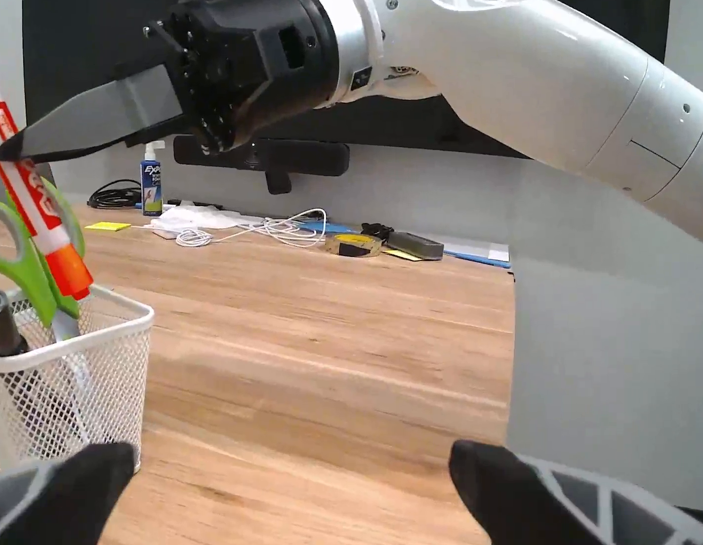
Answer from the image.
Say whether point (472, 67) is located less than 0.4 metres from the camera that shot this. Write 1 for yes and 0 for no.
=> 1
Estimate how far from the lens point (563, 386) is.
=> 125.8 centimetres
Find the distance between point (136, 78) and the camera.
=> 21.5 centimetres
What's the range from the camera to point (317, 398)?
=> 40.2 centimetres
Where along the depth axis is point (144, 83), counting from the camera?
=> 21.7 centimetres
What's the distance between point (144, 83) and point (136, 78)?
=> 0.4 centimetres
